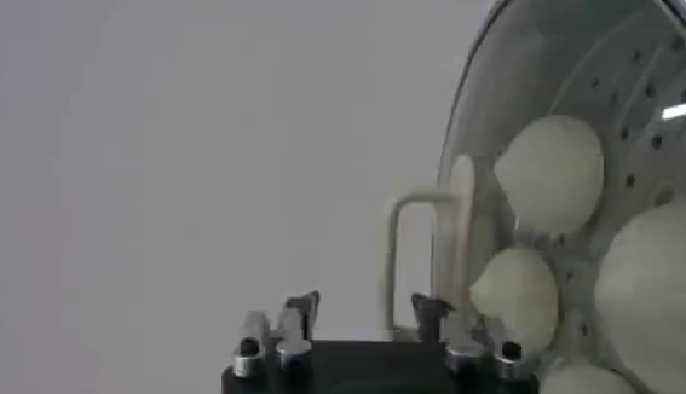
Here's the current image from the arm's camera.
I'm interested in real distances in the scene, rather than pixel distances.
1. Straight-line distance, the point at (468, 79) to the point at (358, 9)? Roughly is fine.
~0.32 m
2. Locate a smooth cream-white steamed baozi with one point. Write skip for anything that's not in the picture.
(551, 173)
